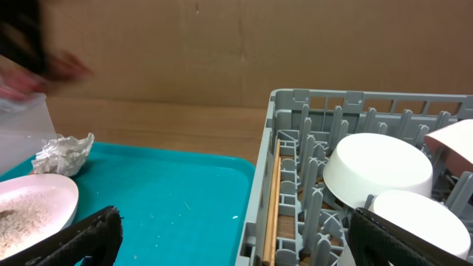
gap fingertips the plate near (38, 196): 37.8 centimeters
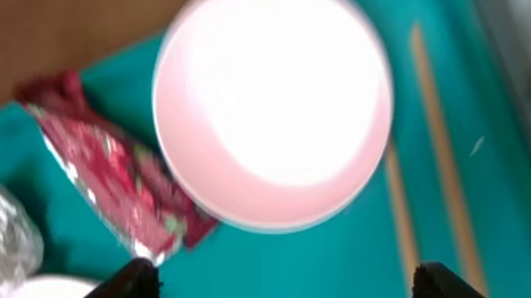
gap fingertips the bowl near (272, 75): 17.7 centimeters
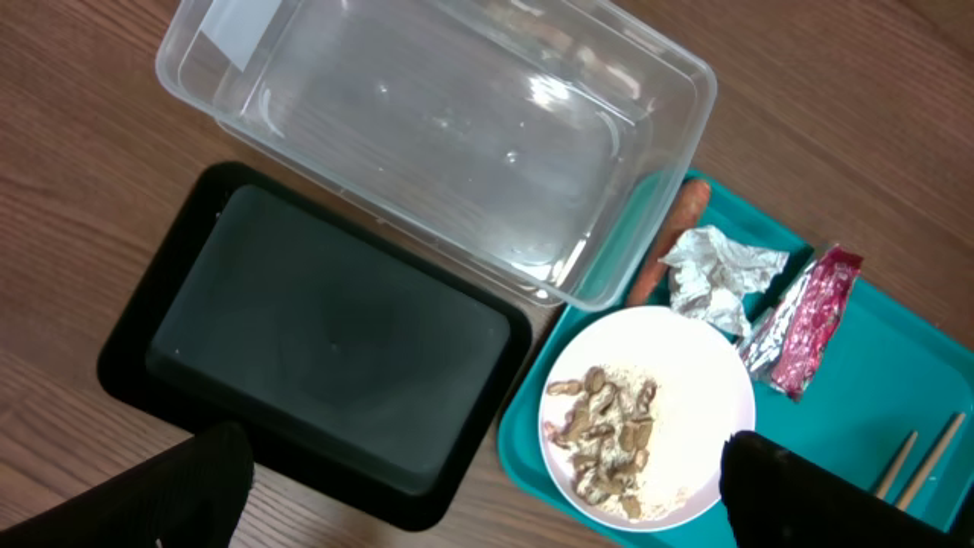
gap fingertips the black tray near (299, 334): 32.8 centimeters
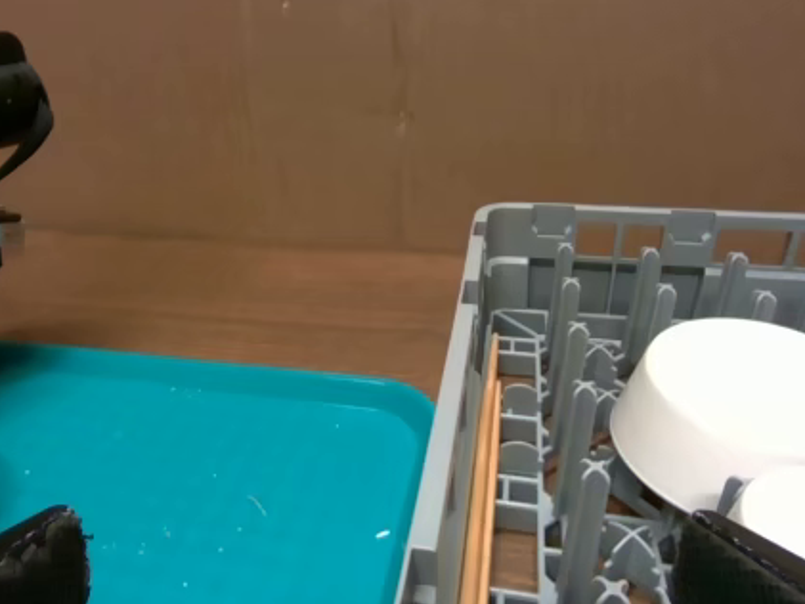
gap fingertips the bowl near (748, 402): 22.2 centimeters
